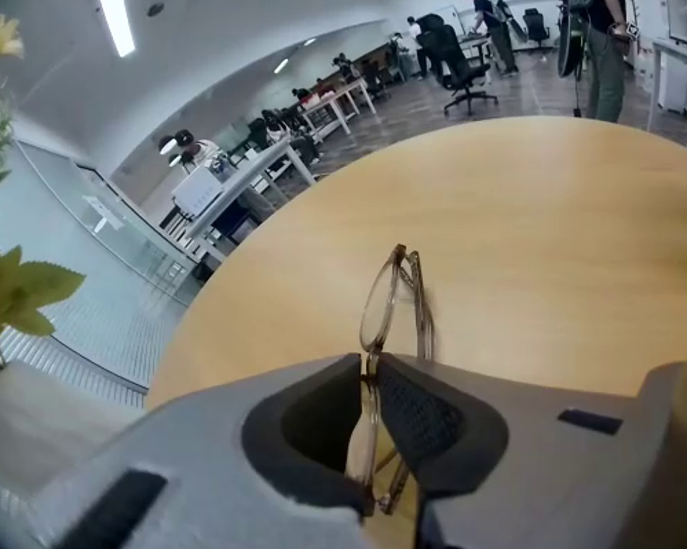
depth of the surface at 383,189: 26.7 cm
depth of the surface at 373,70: 340.1 cm
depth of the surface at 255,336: 24.4 cm
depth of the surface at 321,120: 429.8 cm
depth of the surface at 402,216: 21.7 cm
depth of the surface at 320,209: 33.1 cm
